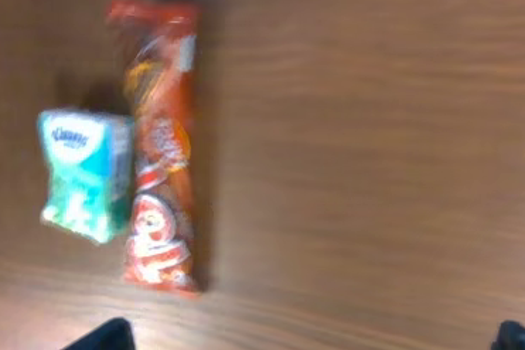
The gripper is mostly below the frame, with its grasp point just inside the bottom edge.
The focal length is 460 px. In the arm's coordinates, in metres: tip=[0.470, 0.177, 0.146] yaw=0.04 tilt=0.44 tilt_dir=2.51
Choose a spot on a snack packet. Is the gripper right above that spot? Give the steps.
Snack packet: pixel (153, 26)
Where the gripper would land: (416, 200)
Offset right in the picture ≈ -0.139 m
Offset up in the picture ≈ 0.089 m
Picture right, in the arm's axes = (cos(yaw), sin(yaw)) = (cos(0.04), sin(0.04)) = (0.999, 0.040)
Picture up, in the arm's axes = (-sin(yaw), cos(yaw)) = (-0.040, 0.999)
Move = offset right · picture right + offset up · picture up = -0.139 · (0.999, 0.040) + 0.089 · (-0.040, 0.999) = (-0.142, 0.083) m
New position = tip + move = (0.470, 0.177) + (-0.142, 0.083) = (0.328, 0.260) m
Distance to move = √((-0.142)² + 0.083²) = 0.164 m
Lined up (within 0.02 m)? 0.164 ≥ 0.02, so no
